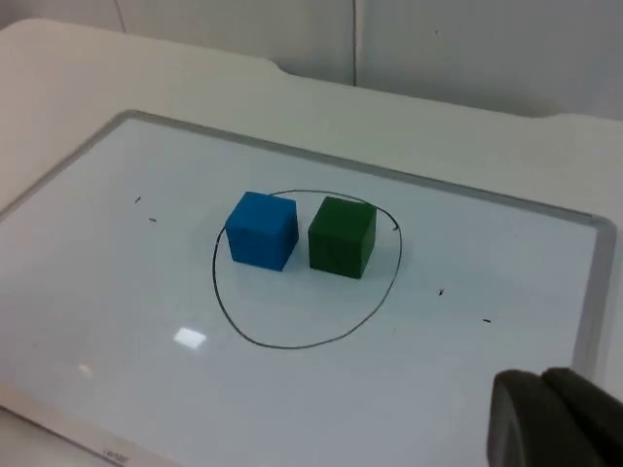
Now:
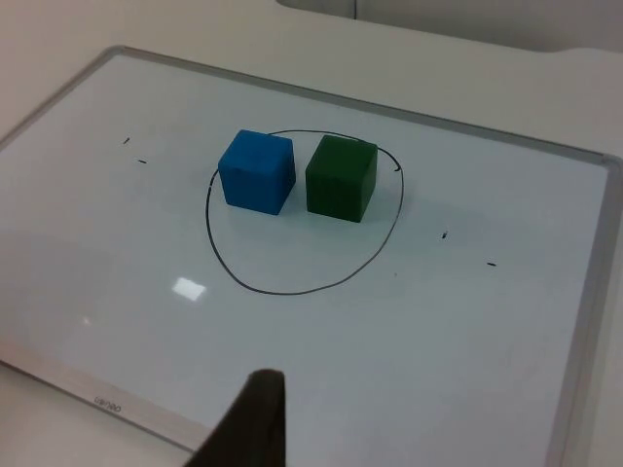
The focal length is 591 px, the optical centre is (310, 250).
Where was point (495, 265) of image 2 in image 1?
[490, 321]
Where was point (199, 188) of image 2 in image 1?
[206, 245]
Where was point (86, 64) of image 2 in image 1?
[100, 127]
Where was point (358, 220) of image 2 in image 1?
[358, 277]
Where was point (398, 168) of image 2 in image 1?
[396, 227]
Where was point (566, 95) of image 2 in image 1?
[555, 159]
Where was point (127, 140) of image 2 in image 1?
[137, 199]
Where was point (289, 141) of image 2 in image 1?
[293, 202]
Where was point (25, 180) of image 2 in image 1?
[40, 237]
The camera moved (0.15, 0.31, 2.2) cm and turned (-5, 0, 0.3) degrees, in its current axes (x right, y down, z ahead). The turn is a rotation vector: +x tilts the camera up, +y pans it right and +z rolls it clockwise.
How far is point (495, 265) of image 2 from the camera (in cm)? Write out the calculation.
Match in image 1: (490, 321)
Lens distortion: small
Corrected for the turn = (490, 321) rotated by (5, 0, -0.3) degrees = (489, 268)
Disparity in x = 489 - 495 = -6 px, too small to triangulate
Estimated depth ≈ 47.6 cm
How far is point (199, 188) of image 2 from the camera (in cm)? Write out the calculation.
Match in image 1: (206, 245)
Lens distortion: small
Corrected for the turn = (206, 245) rotated by (5, 0, -0.3) degrees = (205, 194)
Disparity in x = 205 - 199 = 6 px, too small to triangulate
Estimated depth ≈ 55.0 cm
